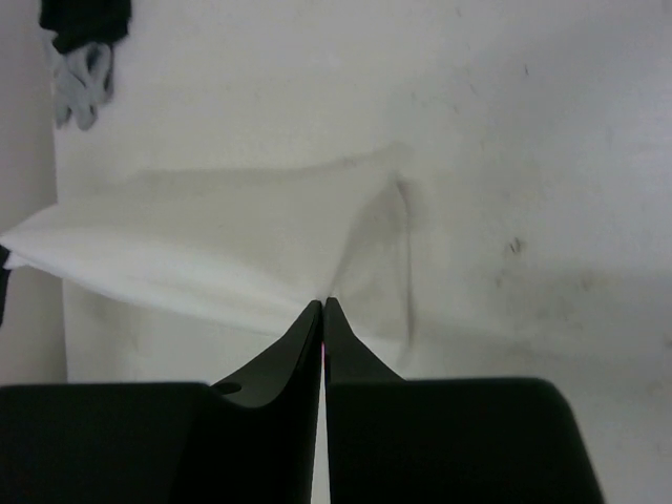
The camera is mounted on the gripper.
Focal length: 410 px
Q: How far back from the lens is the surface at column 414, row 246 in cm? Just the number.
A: 22.6
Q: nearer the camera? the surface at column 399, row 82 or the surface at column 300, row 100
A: surface at column 399, row 82
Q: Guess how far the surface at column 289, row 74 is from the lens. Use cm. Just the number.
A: 28.4
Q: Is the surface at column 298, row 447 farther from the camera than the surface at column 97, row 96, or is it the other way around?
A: surface at column 97, row 96
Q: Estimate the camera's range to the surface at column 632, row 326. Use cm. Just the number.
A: 16.1
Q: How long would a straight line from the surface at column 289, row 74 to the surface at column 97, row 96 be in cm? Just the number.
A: 34.2
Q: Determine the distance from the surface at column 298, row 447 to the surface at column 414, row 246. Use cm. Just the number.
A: 17.4
